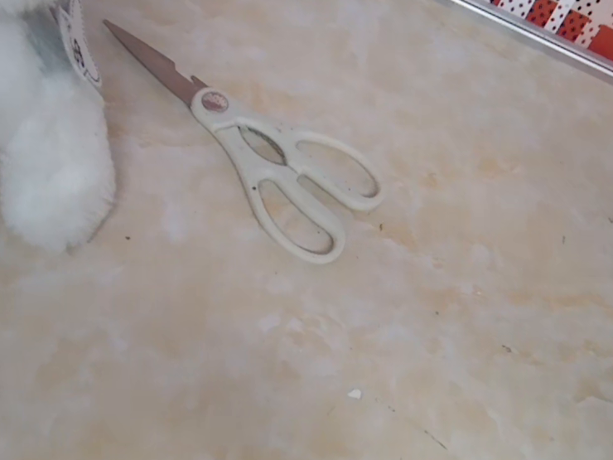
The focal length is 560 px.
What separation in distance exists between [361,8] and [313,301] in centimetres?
23.2

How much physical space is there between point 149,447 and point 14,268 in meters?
0.11

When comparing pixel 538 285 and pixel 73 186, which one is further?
pixel 538 285

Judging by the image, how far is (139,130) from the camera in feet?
1.09

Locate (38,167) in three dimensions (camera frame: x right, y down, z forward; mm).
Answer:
(-120, -24, 255)

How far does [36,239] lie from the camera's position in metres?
0.27

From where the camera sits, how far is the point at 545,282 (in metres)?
0.35

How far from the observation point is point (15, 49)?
210 mm

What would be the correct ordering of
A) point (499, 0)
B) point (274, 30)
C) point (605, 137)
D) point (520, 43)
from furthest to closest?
point (499, 0) → point (520, 43) → point (605, 137) → point (274, 30)

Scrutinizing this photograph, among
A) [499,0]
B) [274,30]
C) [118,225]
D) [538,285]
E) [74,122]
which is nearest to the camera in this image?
[74,122]

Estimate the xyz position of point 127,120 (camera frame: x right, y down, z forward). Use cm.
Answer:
(-10.3, -5.6, 33.4)

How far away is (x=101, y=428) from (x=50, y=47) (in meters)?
0.15

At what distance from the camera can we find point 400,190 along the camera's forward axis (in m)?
0.36

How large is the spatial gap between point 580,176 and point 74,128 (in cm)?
33.5

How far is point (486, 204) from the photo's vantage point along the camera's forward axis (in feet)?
1.23

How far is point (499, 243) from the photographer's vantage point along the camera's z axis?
35.9 centimetres

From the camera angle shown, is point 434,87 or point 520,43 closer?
point 434,87

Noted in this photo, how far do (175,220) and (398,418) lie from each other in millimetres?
155

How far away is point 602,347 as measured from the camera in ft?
1.11

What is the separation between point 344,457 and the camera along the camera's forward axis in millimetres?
264

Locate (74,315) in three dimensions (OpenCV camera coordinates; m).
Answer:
(-0.113, 0.040, 0.267)

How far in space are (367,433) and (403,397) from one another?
0.03 m

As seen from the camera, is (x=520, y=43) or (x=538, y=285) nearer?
(x=538, y=285)
